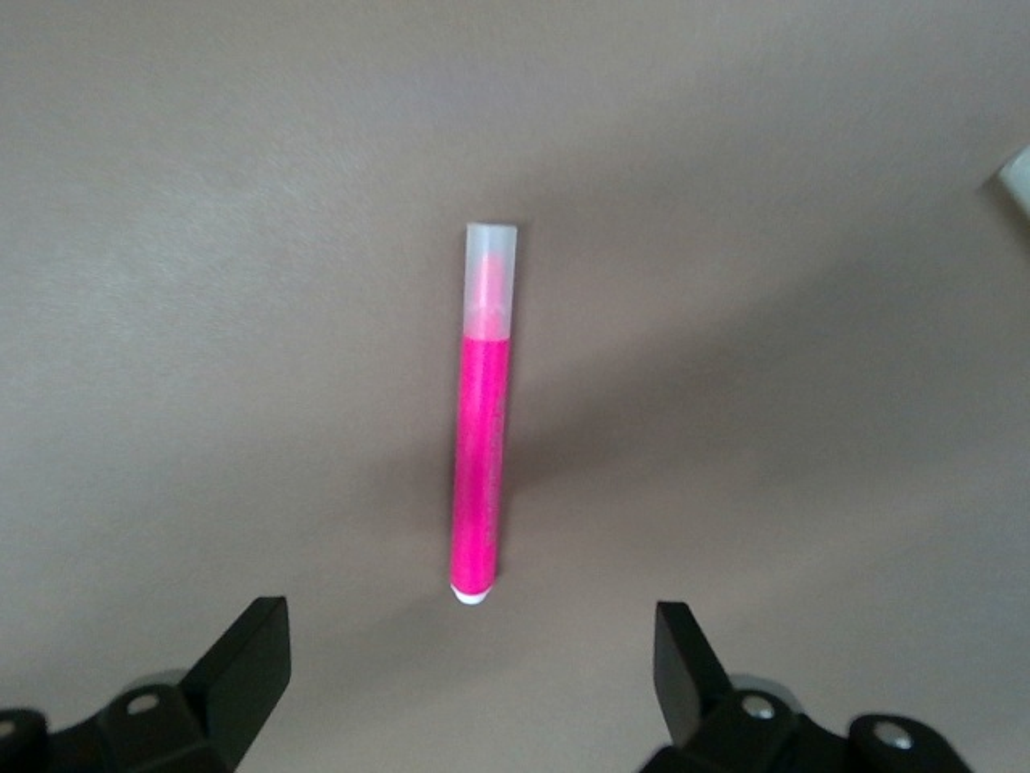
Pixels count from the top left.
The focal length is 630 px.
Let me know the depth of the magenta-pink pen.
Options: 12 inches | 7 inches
7 inches
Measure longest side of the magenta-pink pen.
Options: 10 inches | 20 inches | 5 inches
5 inches
